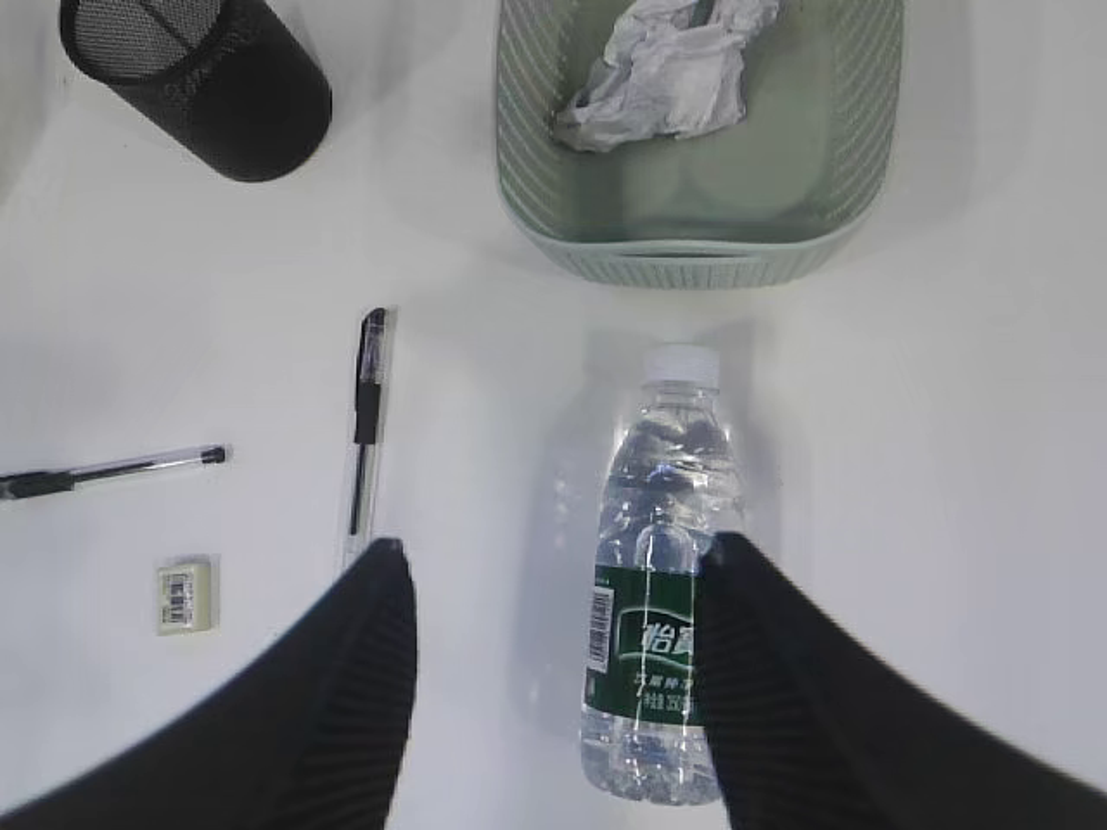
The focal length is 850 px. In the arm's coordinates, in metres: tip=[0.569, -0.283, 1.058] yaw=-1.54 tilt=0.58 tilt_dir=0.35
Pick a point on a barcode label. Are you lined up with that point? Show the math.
Barcode label: pixel (601, 595)
Spot straight below the gripper: (650, 512)
Offset right in the image ~ -0.020 m
Offset up in the image ~ -0.032 m
Image right, in the arm's axes = (cos(yaw), sin(yaw)) = (cos(-1.54), sin(-1.54)) = (0.031, -1.000)
Image up, in the arm's axes = (-sin(yaw), cos(yaw)) = (1.000, 0.031)
Move = offset right * image right + offset up * image up = -0.020 * (0.031, -1.000) + (-0.032) * (1.000, 0.031) = (-0.033, 0.019) m
Goal = tip + move = (0.569, -0.283) + (-0.033, 0.019) = (0.536, -0.264) m
Distance to move = sqrt((-0.033)**2 + 0.019**2) = 0.038 m
Lined up (within 0.02 m)? 0.038 >= 0.02, so no
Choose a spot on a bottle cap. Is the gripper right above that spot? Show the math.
Bottle cap: pixel (670, 363)
Spot straight below the gripper: (650, 512)
Offset right in the image ~ 0.009 m
Offset up in the image ~ 0.061 m
Image right, in the arm's axes = (cos(yaw), sin(yaw)) = (cos(-1.54), sin(-1.54)) = (0.031, -1.000)
Image up, in the arm's axes = (-sin(yaw), cos(yaw)) = (1.000, 0.031)
Move = offset right * image right + offset up * image up = 0.009 * (0.031, -1.000) + 0.061 * (1.000, 0.031) = (0.061, -0.007) m
Goal = tip + move = (0.569, -0.283) + (0.061, -0.007) = (0.630, -0.290) m
Distance to move = sqrt(0.061**2 + (-0.007)**2) = 0.061 m
Lined up (within 0.02 m)? 0.061 >= 0.02, so no
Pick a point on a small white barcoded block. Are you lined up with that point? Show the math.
Small white barcoded block: pixel (182, 583)
Spot straight below the gripper: (650, 512)
Offset right in the image ~ -0.225 m
Offset up in the image ~ -0.034 m
Image right, in the arm's axes = (cos(yaw), sin(yaw)) = (cos(-1.54), sin(-1.54)) = (0.031, -1.000)
Image up, in the arm's axes = (-sin(yaw), cos(yaw)) = (1.000, 0.031)
Move = offset right * image right + offset up * image up = -0.225 * (0.031, -1.000) + (-0.034) * (1.000, 0.031) = (-0.041, 0.224) m
Goal = tip + move = (0.569, -0.283) + (-0.041, 0.224) = (0.528, -0.059) m
Distance to move = sqrt((-0.041)**2 + 0.224**2) = 0.228 m
Lined up (within 0.02 m)? 0.228 >= 0.02, so no
